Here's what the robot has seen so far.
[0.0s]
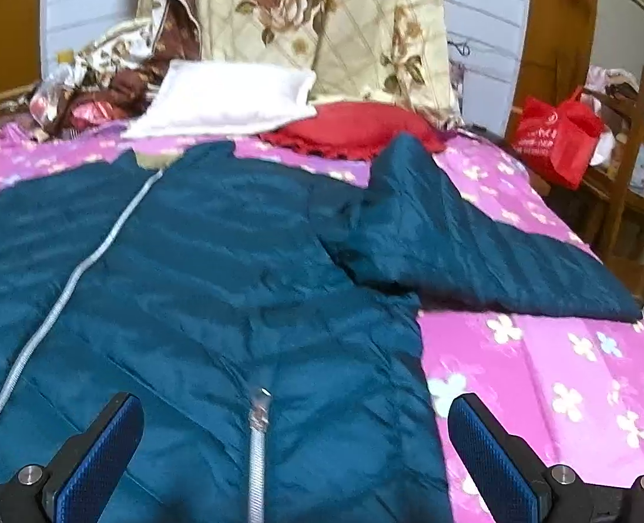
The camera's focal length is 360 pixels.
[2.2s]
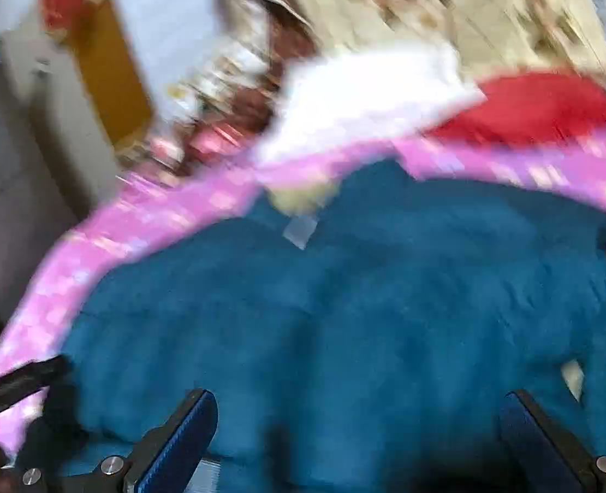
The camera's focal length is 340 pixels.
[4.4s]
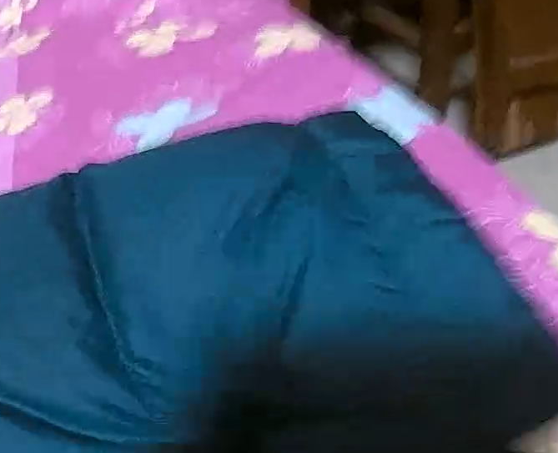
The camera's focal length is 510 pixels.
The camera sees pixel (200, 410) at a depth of 104 mm.
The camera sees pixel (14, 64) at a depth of 279 mm.
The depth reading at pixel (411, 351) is 110 mm.
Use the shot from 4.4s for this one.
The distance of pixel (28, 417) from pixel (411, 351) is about 89 mm.
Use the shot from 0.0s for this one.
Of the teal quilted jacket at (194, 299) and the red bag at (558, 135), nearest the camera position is the teal quilted jacket.
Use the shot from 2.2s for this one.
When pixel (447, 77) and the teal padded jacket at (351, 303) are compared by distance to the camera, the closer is the teal padded jacket at (351, 303).
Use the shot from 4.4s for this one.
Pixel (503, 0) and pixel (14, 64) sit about 652 mm from each other.
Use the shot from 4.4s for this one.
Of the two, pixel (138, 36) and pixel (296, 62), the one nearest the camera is pixel (296, 62).
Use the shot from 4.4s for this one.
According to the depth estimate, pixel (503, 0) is 651 mm from the camera.
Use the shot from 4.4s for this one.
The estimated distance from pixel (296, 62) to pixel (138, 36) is 107 mm.
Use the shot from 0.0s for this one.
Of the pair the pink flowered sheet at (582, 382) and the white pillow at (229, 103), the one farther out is the white pillow.
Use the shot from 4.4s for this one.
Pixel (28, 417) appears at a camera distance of 103 mm.
